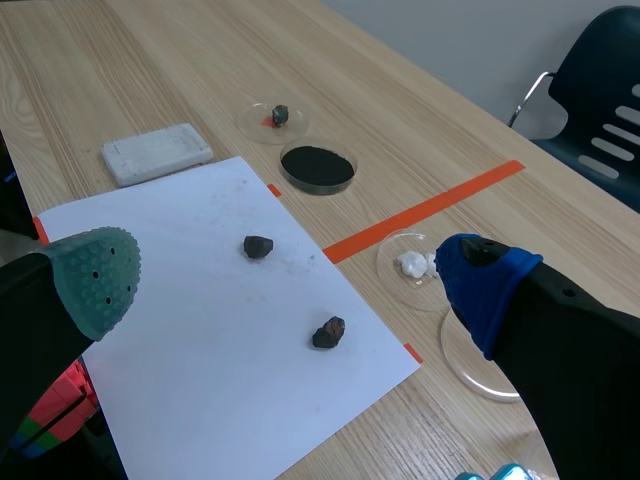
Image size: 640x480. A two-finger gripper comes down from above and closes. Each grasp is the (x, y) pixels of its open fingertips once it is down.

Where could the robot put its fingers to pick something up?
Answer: [[247, 275], [266, 230]]

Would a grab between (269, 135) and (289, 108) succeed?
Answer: Yes

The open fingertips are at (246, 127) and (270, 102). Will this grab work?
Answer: No

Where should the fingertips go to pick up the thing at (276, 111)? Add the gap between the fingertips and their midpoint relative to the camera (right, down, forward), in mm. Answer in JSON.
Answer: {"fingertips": [[264, 119], [295, 123]], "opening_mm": 39, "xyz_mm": [-59, -147, 493]}

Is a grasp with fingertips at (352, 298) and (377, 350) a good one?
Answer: No

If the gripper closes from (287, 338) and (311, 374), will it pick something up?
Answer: No

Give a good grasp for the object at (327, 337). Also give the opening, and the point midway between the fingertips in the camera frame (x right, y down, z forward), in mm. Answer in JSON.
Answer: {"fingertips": [[313, 320], [346, 356]], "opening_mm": 39, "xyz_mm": [2, 80, 313]}

